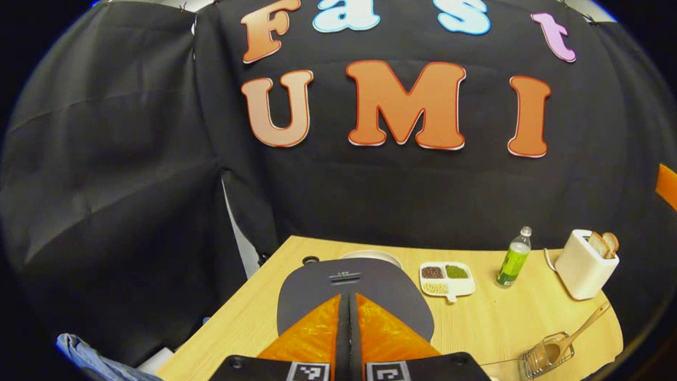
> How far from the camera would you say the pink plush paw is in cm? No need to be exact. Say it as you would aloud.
No pink plush paw in view.
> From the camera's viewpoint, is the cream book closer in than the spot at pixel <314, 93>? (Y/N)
Not found.
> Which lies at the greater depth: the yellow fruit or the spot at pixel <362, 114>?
Not in the image.
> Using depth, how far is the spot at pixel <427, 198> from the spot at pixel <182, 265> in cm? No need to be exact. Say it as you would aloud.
One hundred two centimetres.
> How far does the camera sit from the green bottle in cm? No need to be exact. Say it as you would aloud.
Forty-four centimetres.
